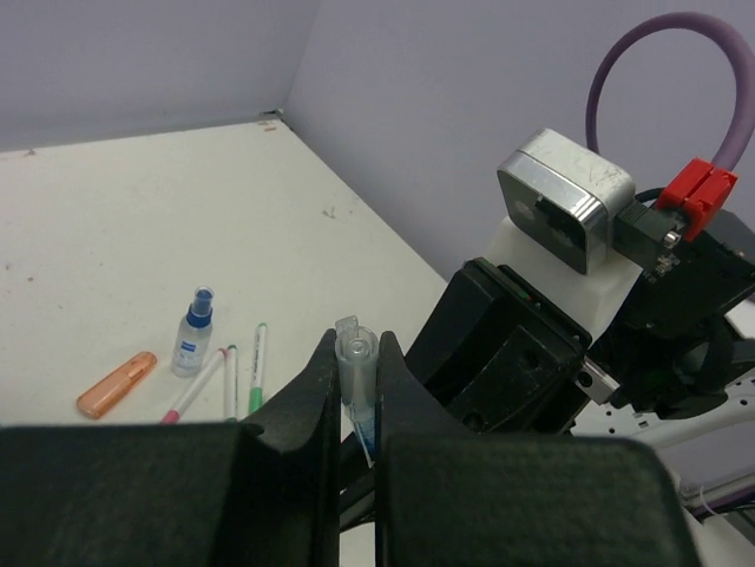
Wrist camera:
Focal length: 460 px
How much more forward travel do the fingers need to be level with the small bottle @ (195,330), in mm? A rough figure will do. Return JSON.
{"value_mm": 187}
For alignment with the small bottle @ (195,330), what lateral step should the arm take, in mm? A rough figure will do. Return JSON. Count right as positive.
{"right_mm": -175}
